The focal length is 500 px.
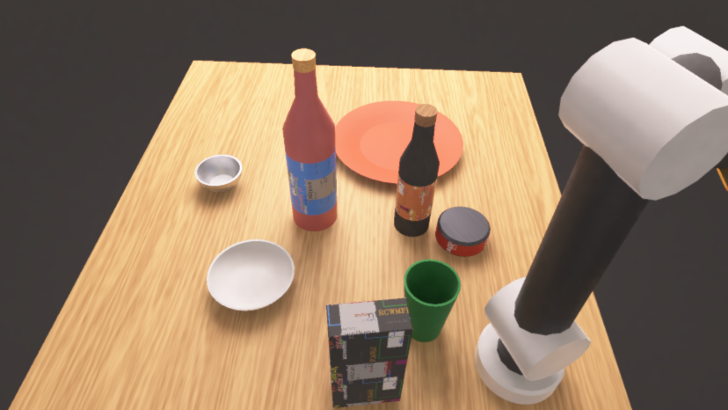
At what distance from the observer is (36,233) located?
1.957m

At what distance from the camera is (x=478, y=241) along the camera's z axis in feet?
2.546

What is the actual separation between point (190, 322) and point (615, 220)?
0.562 meters

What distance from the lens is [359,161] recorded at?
93.6cm

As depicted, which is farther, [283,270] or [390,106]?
[390,106]

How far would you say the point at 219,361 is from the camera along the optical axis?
0.666 m

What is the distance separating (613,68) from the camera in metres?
0.365

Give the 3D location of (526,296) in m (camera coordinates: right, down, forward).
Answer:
(0.177, 0.099, 0.543)

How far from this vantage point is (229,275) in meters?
0.754

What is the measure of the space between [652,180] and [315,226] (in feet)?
1.795

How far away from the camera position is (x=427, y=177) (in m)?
0.729

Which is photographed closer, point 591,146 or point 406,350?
point 591,146

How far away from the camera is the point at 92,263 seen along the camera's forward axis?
2.536ft

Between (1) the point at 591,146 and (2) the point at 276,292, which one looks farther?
(2) the point at 276,292

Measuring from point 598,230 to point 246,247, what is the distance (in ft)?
1.702

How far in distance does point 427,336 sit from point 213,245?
0.370 m

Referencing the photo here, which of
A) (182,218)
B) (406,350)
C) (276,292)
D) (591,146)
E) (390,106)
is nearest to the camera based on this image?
(591,146)

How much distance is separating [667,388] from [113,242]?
1.649 metres

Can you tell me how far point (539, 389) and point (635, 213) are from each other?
297 mm

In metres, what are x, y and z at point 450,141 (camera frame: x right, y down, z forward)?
(0.169, -0.125, 0.977)

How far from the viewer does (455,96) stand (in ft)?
3.641

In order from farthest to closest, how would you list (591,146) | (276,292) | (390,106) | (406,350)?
(390,106) → (276,292) → (406,350) → (591,146)

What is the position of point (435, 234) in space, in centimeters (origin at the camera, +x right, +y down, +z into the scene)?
(11.7, 4.8, 81.8)
